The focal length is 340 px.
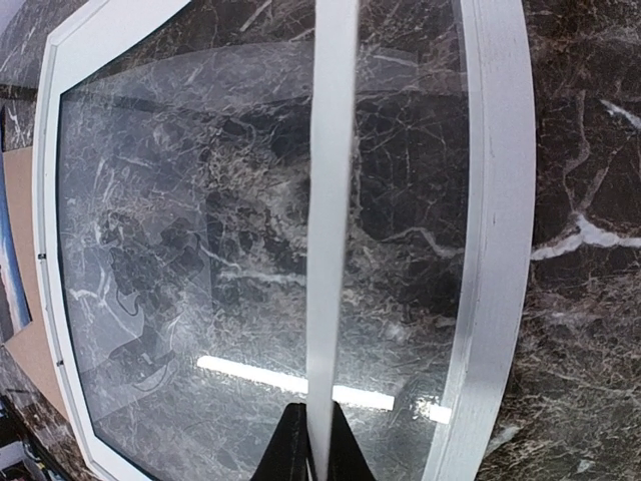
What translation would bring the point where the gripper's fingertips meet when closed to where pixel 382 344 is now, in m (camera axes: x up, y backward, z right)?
(0.012, -0.035, 0.027)

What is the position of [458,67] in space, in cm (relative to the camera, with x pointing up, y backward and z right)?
(6.2, -10.4, 5.2)

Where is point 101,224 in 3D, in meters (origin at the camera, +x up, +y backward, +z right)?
(0.011, -0.199, -0.139)

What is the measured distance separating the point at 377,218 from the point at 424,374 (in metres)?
0.063

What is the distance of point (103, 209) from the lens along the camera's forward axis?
0.644ft

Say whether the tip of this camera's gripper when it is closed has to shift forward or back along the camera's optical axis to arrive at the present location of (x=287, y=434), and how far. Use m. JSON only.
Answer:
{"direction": "back", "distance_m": 0.020}

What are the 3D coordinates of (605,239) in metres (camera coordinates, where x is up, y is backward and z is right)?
(0.000, -0.089, 0.102)

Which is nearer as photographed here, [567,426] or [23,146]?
[567,426]

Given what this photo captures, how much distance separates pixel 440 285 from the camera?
0.383 ft

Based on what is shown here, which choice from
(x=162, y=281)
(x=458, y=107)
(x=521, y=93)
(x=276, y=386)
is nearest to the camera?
(x=521, y=93)

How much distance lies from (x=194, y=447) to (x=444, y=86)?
0.240 metres

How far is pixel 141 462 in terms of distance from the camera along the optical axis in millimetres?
226

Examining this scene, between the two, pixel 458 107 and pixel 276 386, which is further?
pixel 276 386

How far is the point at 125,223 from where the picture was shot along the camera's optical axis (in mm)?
186

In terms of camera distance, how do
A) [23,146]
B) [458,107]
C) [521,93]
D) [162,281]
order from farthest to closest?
[23,146], [162,281], [458,107], [521,93]

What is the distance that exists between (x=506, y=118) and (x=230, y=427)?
0.195m

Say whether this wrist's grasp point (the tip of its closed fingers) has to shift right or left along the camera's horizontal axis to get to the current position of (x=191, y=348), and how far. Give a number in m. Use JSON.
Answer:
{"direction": "left", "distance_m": 0.065}

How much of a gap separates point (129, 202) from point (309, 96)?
0.124m

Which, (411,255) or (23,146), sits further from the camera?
(23,146)

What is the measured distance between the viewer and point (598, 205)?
0.089 meters

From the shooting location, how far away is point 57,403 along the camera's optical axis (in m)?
0.296

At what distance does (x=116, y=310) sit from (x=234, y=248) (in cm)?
11.7

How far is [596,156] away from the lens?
0.087 m

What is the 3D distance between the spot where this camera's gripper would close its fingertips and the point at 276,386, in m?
0.063

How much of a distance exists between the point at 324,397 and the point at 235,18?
0.163 m

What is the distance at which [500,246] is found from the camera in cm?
9.4

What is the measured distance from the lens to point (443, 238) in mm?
115
